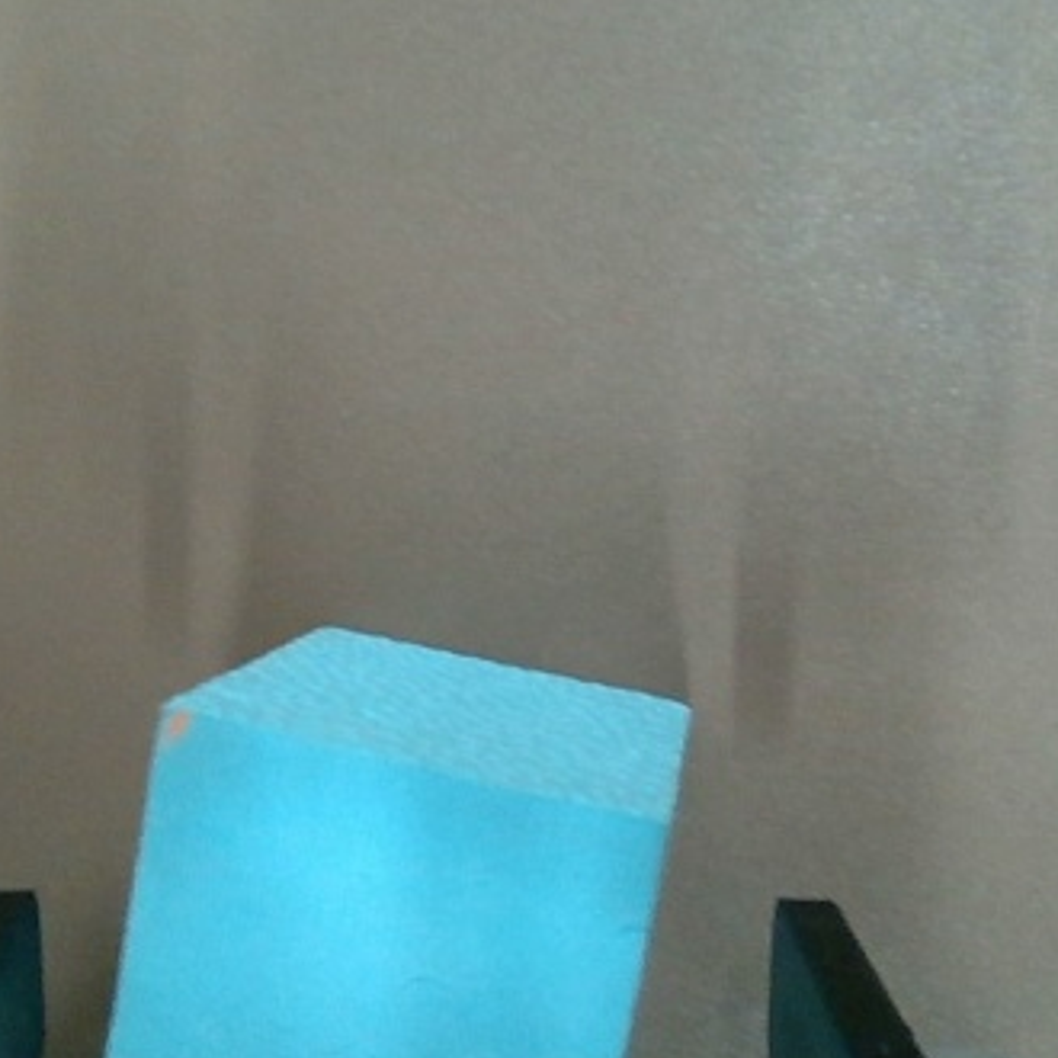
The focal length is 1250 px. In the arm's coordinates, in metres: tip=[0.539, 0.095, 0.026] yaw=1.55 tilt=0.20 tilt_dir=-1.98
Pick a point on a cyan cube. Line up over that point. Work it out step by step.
Cyan cube: pixel (383, 976)
Where the gripper would land: (409, 961)
Error right in the picture ~ 0.004 m
Error up in the picture ~ 0.009 m
Picture right, in the arm's axes = (cos(yaw), sin(yaw)) = (cos(1.55), sin(1.55)) = (0.021, 1.000)
Picture up, in the arm's axes = (-sin(yaw), cos(yaw)) = (-1.000, 0.021)
Move = error right * picture right + error up * picture up = 0.004 * (0.021, 1.000) + 0.009 * (-1.000, 0.021) = (-0.009, 0.004) m
New position = tip + move = (0.539, 0.095) + (-0.009, 0.004) = (0.530, 0.099) m
Length of the move = sqrt((-0.009)**2 + 0.004**2) = 0.010 m
Lined up already (within 0.02 m)? 0.010 < 0.02, so yes
